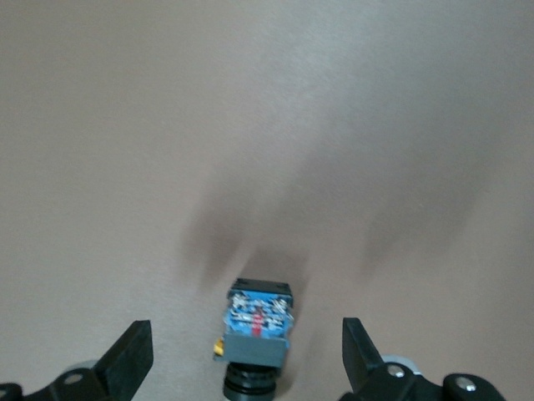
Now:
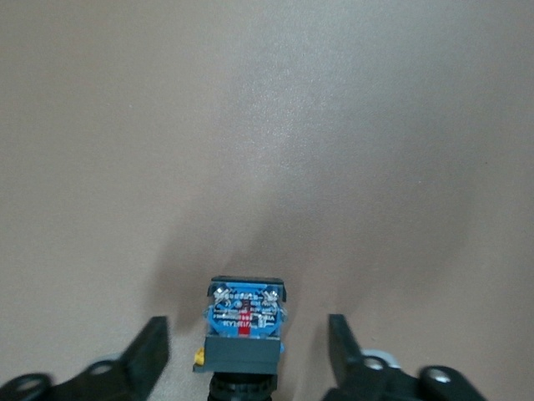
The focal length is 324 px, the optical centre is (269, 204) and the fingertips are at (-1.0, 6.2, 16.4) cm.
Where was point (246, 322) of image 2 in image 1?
[258, 324]
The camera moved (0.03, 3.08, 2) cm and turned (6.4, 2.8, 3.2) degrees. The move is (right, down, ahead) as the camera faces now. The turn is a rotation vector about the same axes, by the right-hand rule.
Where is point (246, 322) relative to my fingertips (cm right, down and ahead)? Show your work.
Match in image 1: (258, 324)
Lens distortion: small
Corrected for the turn = (258, 324) rotated by (-6.4, -2.8, -3.2) degrees = (249, 368)
Shift in y = 368 - 322 = 46 px
Pixels from centre = 368 - 204 = 164 px
Depth = (focal length * move down - pixels from centre * move ahead) / shift = (324 * 3.08 - 164 * 2) / 46 = (997.92 - 328) / 46 = 669.92 / 46 = 14.6 cm
Right of the camera = (x - centre x) * depth / focal length = (246 - 269) * 14.6 / 324 = -1.0 cm
Down from the camera = (y - centre y) * depth / focal length = (322 - 204) * 14.6 / 324 = 5.3 cm
From the fingertips = (right, down, depth) - fingertips = (-1.0, 5.3, 14.6) - (-1.0, 6.2, 16.4) = (0.0, -0.9, -1.8) cm
Between the fingers? maybe
